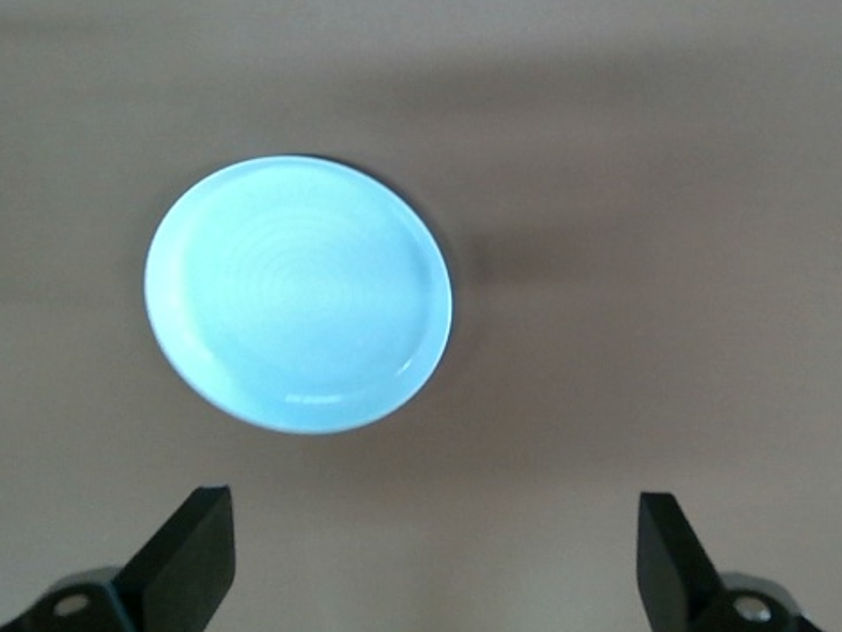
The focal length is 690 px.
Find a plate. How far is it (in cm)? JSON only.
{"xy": [298, 282], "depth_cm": 43.9}
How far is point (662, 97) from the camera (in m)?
0.402
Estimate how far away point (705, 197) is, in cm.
42.4
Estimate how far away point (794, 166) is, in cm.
41.8
